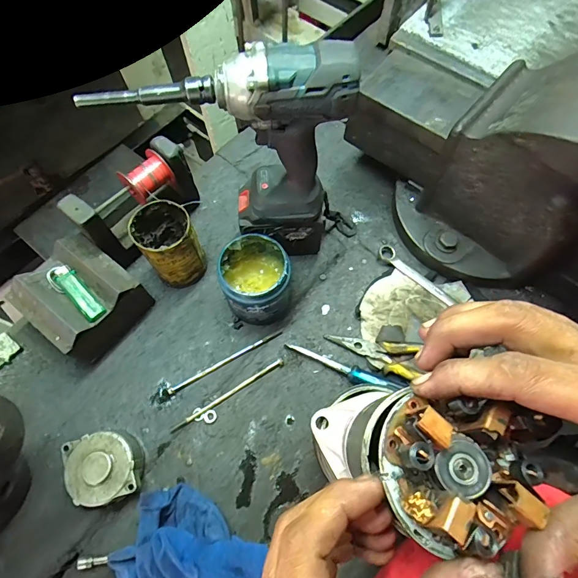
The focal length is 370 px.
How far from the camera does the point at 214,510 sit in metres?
0.441

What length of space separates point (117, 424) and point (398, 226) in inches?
19.22

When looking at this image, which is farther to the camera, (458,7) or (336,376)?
(458,7)

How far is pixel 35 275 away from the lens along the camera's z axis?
0.468 metres

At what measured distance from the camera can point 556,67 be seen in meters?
0.418

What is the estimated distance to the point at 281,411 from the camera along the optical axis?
0.490 metres

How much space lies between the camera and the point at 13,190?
178.2cm

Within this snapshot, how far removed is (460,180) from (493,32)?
0.477 metres

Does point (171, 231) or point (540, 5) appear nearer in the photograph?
point (171, 231)

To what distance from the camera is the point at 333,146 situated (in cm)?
67.3

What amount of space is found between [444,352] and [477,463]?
0.052m

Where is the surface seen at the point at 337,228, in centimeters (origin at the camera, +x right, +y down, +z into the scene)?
(7.8, -9.7, 59.8)

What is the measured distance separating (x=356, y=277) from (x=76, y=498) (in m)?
0.447

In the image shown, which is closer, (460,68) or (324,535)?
(324,535)

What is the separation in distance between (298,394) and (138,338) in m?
0.240

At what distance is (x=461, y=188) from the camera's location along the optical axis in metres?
0.482

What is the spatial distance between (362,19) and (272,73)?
557 mm

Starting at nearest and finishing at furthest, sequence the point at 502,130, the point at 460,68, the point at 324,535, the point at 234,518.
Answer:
1. the point at 324,535
2. the point at 502,130
3. the point at 234,518
4. the point at 460,68

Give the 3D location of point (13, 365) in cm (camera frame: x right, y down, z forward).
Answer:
(-37.5, 10.5, 50.9)

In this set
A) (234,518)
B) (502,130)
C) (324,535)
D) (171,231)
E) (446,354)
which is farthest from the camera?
(171,231)

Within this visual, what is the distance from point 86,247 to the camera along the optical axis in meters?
0.490

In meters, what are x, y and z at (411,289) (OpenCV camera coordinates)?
(0.176, 0.000, 0.535)

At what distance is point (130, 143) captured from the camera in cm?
97.3
